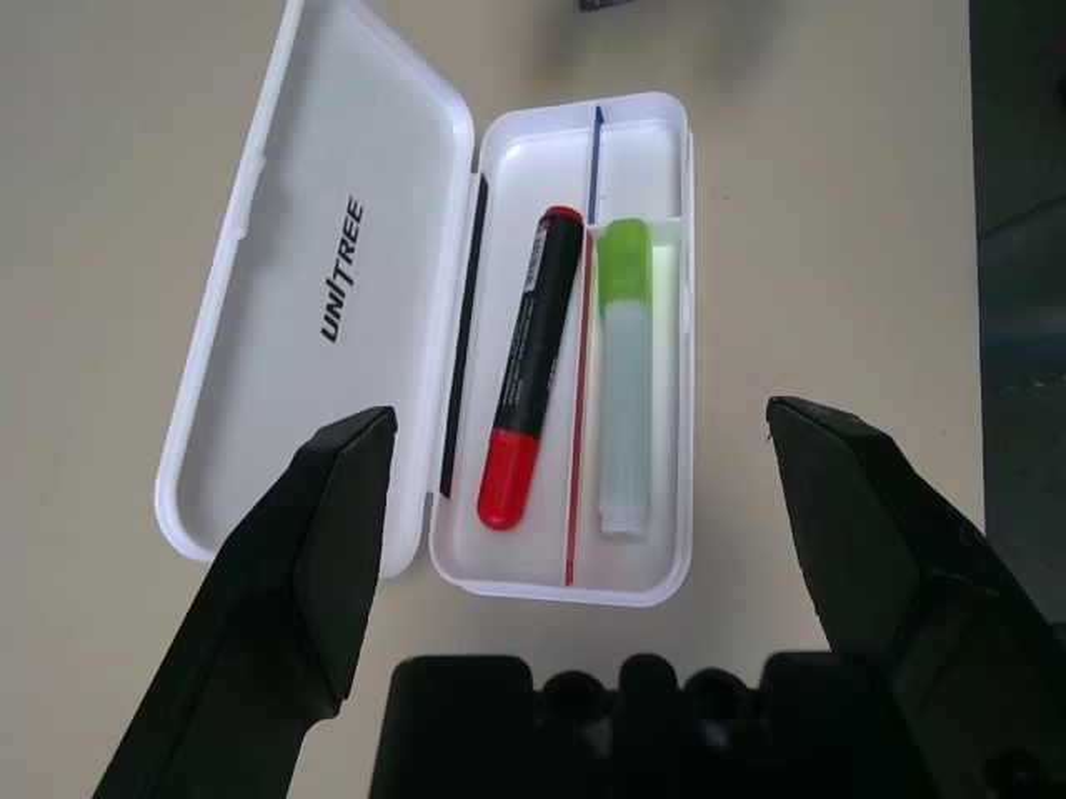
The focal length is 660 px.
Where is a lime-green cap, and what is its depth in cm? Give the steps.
Pixel: (623, 250)
Opposite edges: (598, 265), (650, 265)
Size in the image = 650 - 598 = 52 px
True size ≈ 1.9 cm
Distance from the camera = focal length · true size / size in the image = 660 · 1.9 / 52 = 24.1 cm
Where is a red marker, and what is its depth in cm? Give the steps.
Pixel: (560, 228)
Opposite edges: (495, 529), (565, 207)
Size in the image = √((565 - 495)² + (529 - 207)²) = 330 px
True size ≈ 12.6 cm
Distance from the camera = focal length · true size / size in the image = 660 · 12.6 / 330 = 25.2 cm
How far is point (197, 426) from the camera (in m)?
0.17
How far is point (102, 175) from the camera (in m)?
0.36
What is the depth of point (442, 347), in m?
0.25
